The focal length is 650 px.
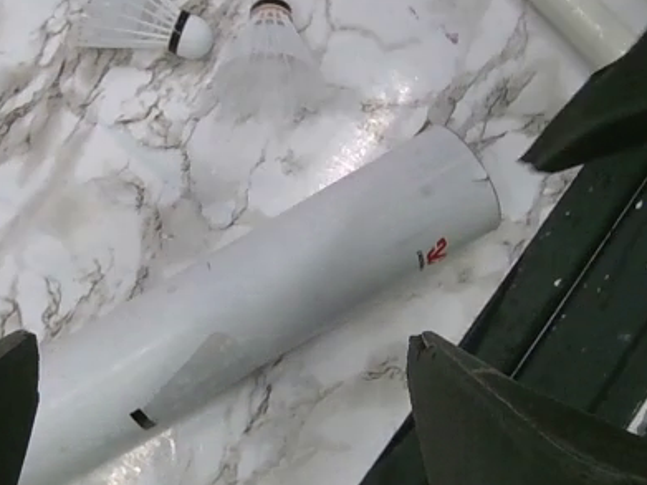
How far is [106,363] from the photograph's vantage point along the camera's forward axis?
1.009ft

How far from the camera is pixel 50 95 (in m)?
0.404

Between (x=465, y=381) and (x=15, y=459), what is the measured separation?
90mm

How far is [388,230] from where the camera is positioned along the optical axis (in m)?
0.325

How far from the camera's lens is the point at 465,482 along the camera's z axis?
113 mm

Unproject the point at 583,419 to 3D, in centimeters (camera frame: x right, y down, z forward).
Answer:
(3.8, 2.6, 9.8)

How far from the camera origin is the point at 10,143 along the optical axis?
0.395 m

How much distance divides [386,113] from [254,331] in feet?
0.555

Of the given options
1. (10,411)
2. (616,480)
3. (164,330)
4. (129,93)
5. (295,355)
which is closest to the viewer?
(616,480)

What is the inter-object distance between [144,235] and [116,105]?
8.9 centimetres

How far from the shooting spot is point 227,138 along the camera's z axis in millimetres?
400

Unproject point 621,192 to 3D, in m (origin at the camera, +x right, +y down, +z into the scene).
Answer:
(0.174, -0.029, 0.402)

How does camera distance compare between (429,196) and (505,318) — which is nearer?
(429,196)

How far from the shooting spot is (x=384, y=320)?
0.377m

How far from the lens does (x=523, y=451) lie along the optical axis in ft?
0.295

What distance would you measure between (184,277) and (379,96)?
0.172 meters

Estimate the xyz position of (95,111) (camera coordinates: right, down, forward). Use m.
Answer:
(-0.145, -0.083, 0.402)

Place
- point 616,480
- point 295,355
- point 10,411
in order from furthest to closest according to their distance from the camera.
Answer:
point 295,355
point 10,411
point 616,480

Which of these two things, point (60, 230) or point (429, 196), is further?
point (60, 230)

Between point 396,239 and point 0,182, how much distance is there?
24.9 cm

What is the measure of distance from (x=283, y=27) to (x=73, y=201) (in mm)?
164

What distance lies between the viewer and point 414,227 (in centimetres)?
32.6
